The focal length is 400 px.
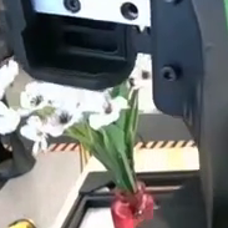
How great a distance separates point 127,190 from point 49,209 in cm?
172.6

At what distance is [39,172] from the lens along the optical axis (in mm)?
2454

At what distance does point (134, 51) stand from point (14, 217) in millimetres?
2088

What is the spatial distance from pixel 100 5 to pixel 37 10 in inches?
0.92

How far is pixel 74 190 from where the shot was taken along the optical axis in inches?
28.69

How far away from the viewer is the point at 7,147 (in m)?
2.52

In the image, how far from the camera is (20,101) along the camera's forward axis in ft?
1.15

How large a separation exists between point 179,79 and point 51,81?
55 millimetres

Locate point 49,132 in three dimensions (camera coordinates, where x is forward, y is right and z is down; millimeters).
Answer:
(351, -49, 15)

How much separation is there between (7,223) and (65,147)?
26.97 inches

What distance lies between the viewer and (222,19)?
85 millimetres

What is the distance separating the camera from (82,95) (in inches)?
13.68

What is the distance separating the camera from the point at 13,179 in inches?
95.87

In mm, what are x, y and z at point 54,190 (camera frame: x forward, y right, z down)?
(2267, -294, 399)

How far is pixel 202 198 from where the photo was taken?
0.276 ft

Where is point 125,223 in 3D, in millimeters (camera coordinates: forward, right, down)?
(469, 15, 124)

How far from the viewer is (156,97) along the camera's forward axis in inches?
5.17

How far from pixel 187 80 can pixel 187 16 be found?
0.067 feet
